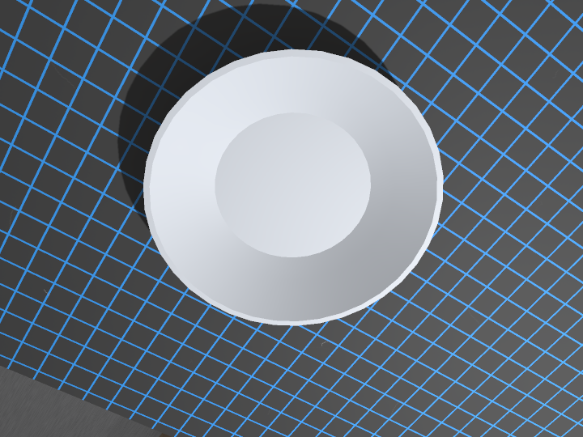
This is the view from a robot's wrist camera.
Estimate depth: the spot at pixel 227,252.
approximately 27.8 cm

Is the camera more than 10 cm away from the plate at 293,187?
yes

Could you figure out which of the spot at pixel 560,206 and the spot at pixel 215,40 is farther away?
the spot at pixel 560,206

